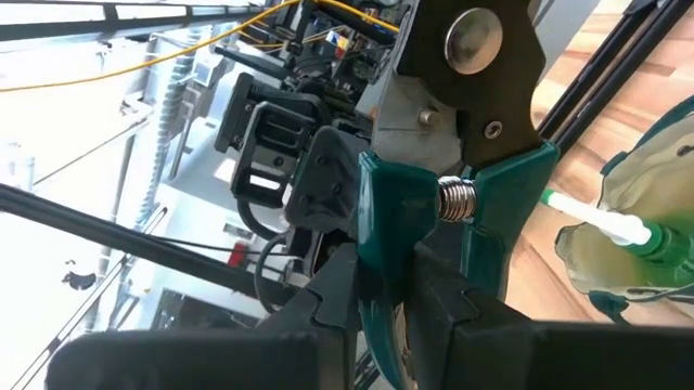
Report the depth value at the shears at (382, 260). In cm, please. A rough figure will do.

9 centimeters.

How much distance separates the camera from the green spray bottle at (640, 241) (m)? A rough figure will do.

0.27 meters.

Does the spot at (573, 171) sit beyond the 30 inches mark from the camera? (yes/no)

No.

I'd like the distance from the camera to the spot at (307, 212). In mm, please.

197 millimeters.

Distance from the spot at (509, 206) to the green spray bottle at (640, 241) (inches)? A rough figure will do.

10 inches.

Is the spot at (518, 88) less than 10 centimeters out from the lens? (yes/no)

Yes.

